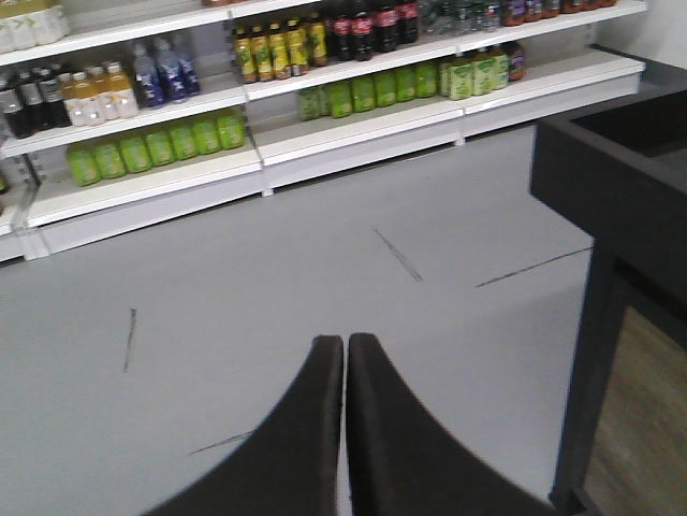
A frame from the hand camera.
Does the camera see the spot at pixel (77,402) from a shorter distance than the spot at pixel (188,48)? Return a boolean.
Answer:
True
How far from the camera would you say the spot at pixel (93,199) is? (Unit: meters) Digits only.
Answer:
2.1
Determine whether the spot at pixel (364,117) or the spot at pixel (160,320) is closer to the camera.
Answer:
spot at pixel (160,320)
Tell me the distance from the camera to the spot at pixel (415,98). (Unit: meters) Digits only.
Answer:
2.5
What is the depth value of the spot at pixel (274,290)? (Unit: meters) Digits only.
Answer:
1.7
Estimate the real-world distance between the spot at pixel (188,48) and the spot at pixel (364,117). (Unit: meters) Digits only.
Answer:
0.8
